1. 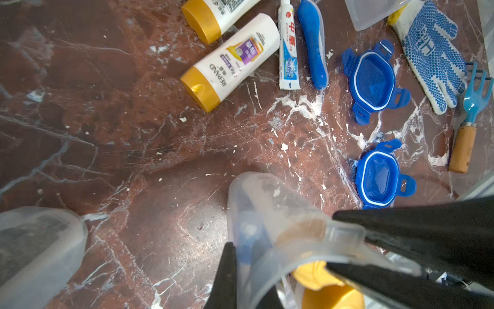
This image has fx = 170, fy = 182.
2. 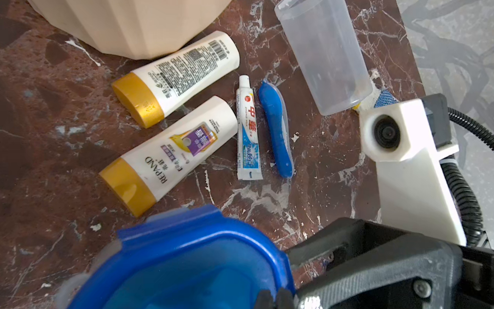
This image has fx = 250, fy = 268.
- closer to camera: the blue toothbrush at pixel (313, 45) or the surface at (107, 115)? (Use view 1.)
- Of the blue toothbrush at pixel (313, 45) and the surface at (107, 115), the shallower in depth is the surface at (107, 115).
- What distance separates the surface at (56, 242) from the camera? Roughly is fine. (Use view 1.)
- The range from the camera to the surface at (56, 242) is 127 mm.
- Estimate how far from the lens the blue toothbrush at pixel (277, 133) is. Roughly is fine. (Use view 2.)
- The camera's distance to the blue toothbrush at pixel (277, 133) comes out to 289 mm.
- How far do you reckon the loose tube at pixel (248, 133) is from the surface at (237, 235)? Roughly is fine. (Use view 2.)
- The distance from the loose tube at pixel (248, 133) to the surface at (237, 235) is 180 mm.
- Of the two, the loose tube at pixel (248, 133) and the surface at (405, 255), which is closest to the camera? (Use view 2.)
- Between the loose tube at pixel (248, 133) and the surface at (405, 255), the one that comes first in depth is the surface at (405, 255).
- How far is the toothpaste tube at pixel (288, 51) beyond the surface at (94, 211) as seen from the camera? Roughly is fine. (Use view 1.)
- How much farther the toothpaste tube at pixel (288, 51) is than the surface at (94, 211) from the camera: 45 mm.
